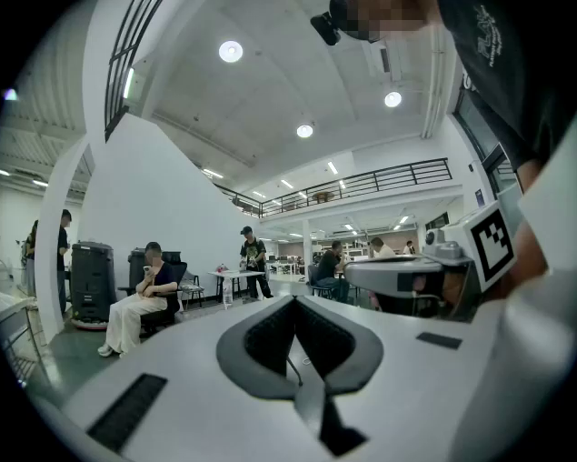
Query: Compare the depth of pixel [299, 107] and pixel [207, 305]; which is closer to the camera?
Result: pixel [207, 305]
Query: Camera-to-pixel [313, 185] range?
Result: approximately 8.11 meters
Query: Let me check the distance from pixel [168, 276] to pixel [180, 143].
Result: approximately 6.57 meters
Query: I want to know how far pixel [313, 126] is from the camera.
Result: approximately 4.51 meters
